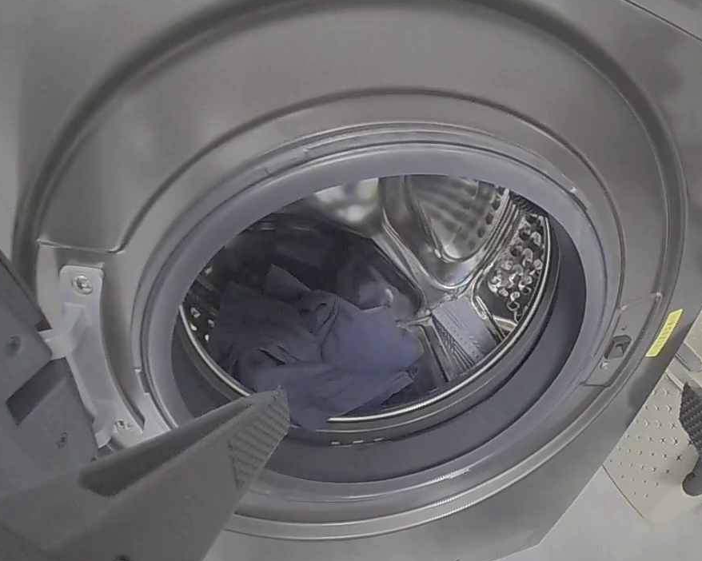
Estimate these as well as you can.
**For the log: distance between the drum @ column 326, row 340 and the spot at pixel column 354, row 472?**
Approximately 178 mm.

**closest to cam between the spot at pixel column 229, row 164 and the drum @ column 326, row 340?**
The spot at pixel column 229, row 164.

**Estimate depth: the spot at pixel column 608, row 190.**
Approximately 218 mm.

**Depth check: which is nearer the camera, the spot at pixel column 481, row 42 or the spot at pixel column 354, row 472?**
The spot at pixel column 481, row 42.

